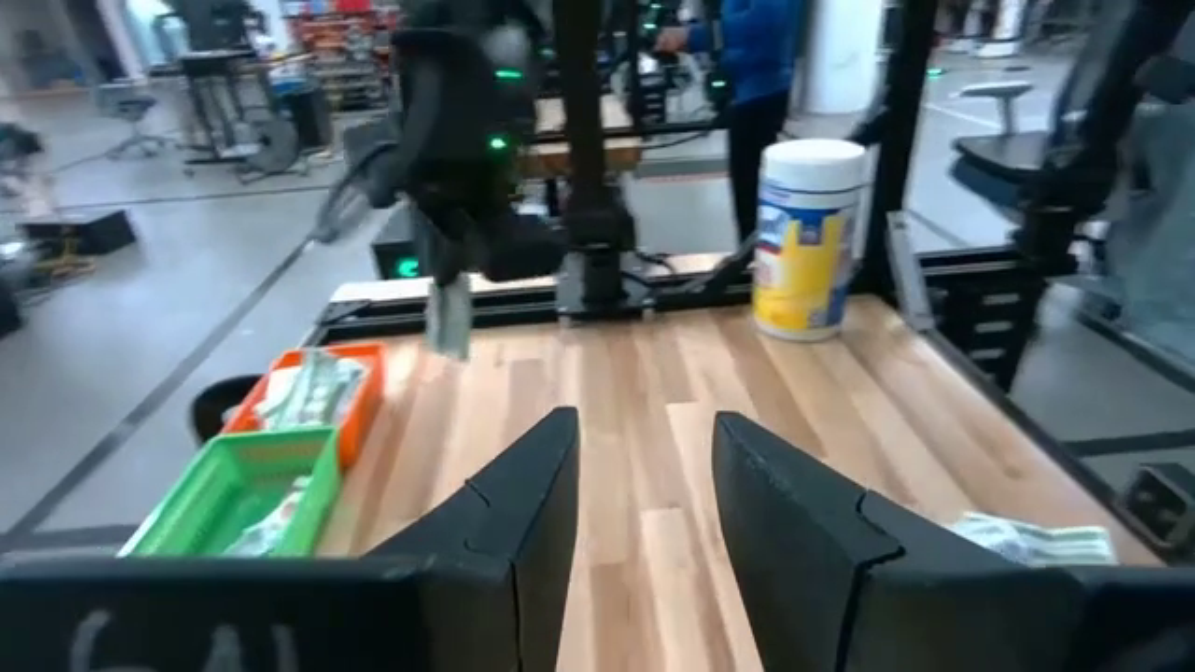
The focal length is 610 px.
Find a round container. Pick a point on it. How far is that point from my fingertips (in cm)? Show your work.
Where the fingertips would meet: at (657, 447), depth ≈ 11.0 cm
Round container: at (811, 185), depth ≈ 61.4 cm
Forward = object depth - fingertip depth = 61.4 - 11.0 = 50.4 cm
Right of the fingertips ≈ 20.3 cm
Down from the fingertips ≈ -17.7 cm
Distance = sqrt(forward^2 + right^2 + down^2) = sqrt(50.4^2 + 20.3^2 + (-17.7)^2) = 57.1 cm
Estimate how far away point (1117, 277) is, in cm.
222.5
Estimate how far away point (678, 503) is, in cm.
50.2
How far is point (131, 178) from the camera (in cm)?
494.4
